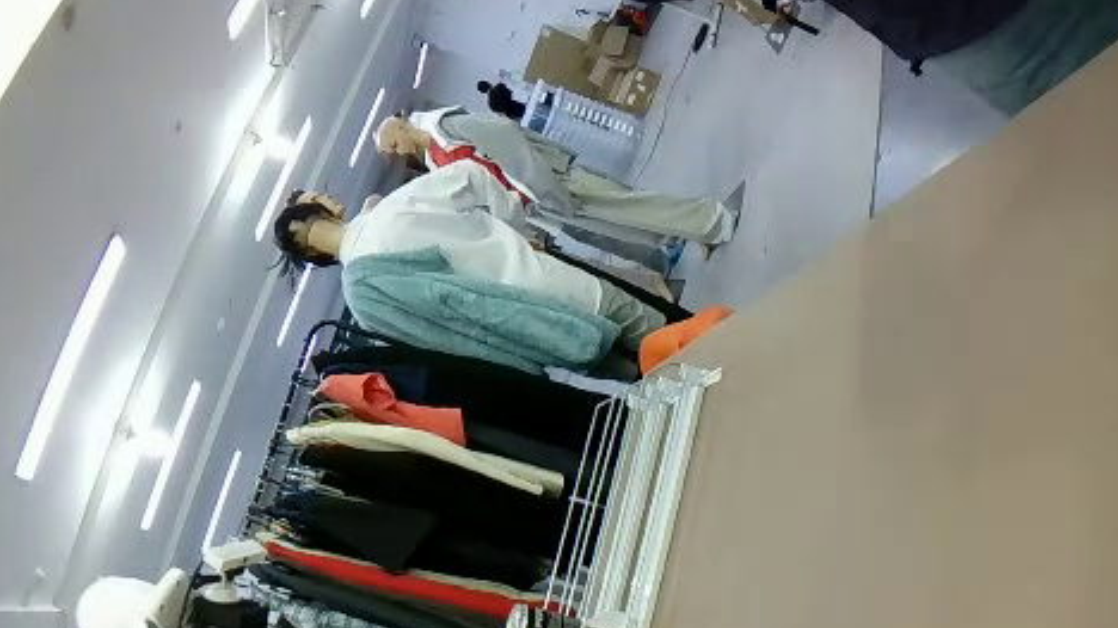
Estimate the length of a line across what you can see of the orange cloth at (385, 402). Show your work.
Actual size ≈ 34.5 cm
Edges: (328, 377), (464, 437)
Size in the image = √((464 - 328)² + (437 - 377)²) = 149 px
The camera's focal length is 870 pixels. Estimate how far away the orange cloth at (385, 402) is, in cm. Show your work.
Depth = focal length · actual size / size in the image = 870 · 34.5 / 149 = 201.4 cm
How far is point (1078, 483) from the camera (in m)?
0.41
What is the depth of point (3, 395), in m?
2.62
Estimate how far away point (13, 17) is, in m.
2.03
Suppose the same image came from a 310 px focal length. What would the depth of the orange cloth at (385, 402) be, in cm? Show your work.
Depth = focal length · actual size / size in the image = 310 · 34.5 / 149 = 71.8 cm
